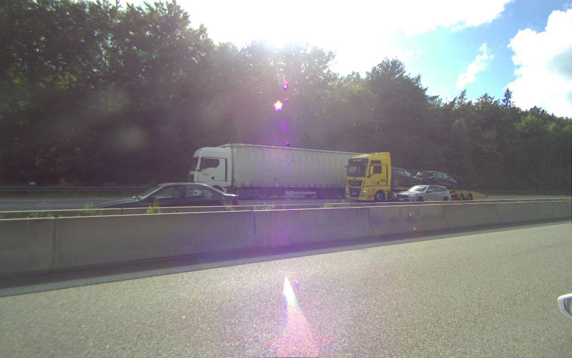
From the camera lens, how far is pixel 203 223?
595 centimetres

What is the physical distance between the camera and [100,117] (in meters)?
32.4

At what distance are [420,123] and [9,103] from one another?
62398mm

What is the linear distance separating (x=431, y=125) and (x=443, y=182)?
36749 mm

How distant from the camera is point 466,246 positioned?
22.7 feet

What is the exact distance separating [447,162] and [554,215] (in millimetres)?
48038

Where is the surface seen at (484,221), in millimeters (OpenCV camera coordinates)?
(7412, 1458, 11062)

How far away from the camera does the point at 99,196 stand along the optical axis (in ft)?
66.9

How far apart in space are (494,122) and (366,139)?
42.4 meters

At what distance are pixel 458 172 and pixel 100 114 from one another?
200 ft

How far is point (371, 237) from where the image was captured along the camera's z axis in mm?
7767

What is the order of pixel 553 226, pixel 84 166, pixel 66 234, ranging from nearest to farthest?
pixel 66 234 → pixel 553 226 → pixel 84 166

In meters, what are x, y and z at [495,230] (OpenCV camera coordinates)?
(6.67, 1.54, 9.45)

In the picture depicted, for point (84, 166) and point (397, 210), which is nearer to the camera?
point (397, 210)

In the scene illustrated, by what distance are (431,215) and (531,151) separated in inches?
3433

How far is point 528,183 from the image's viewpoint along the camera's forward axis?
222ft

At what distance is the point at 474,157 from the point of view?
6407cm

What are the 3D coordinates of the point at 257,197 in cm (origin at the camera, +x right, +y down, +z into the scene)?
(-78, 41, 756)

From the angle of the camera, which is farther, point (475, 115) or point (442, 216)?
point (475, 115)

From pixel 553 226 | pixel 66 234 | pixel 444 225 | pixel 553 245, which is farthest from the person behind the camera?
pixel 553 226

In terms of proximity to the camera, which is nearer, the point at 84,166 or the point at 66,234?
the point at 66,234

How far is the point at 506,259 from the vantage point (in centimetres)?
581

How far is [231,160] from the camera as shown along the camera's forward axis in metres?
21.3
